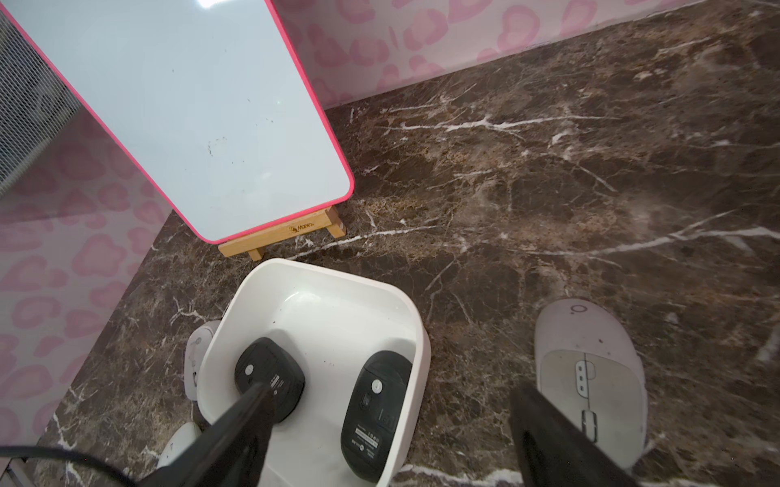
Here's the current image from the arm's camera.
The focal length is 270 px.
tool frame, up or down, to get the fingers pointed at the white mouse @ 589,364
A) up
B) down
B
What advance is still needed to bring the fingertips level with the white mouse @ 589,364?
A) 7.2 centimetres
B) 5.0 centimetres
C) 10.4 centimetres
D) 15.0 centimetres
A
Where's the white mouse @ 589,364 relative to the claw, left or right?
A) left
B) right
B
